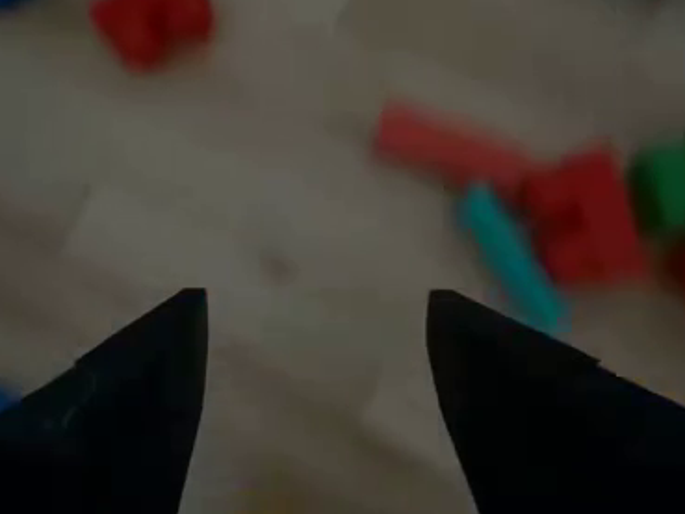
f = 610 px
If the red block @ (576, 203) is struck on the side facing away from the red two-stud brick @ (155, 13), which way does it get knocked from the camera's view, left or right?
left
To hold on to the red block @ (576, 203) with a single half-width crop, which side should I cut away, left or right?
left
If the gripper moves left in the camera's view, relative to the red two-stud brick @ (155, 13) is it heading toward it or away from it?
toward it
